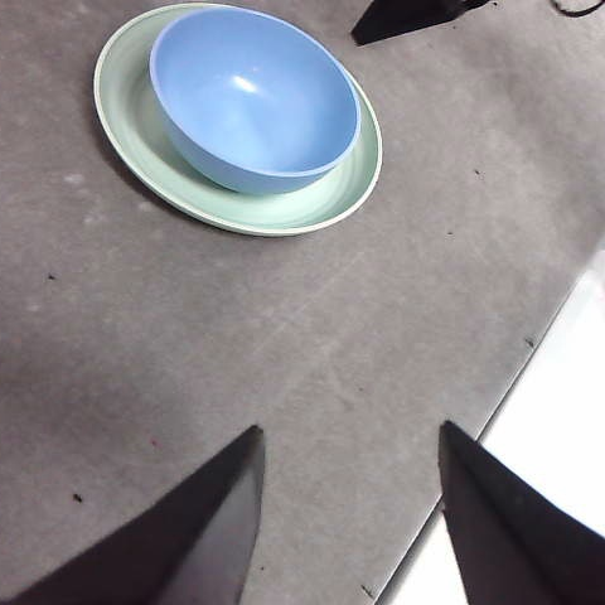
The distance from the fingertips to the bowl at (257, 95) is 35.7 centimetres.
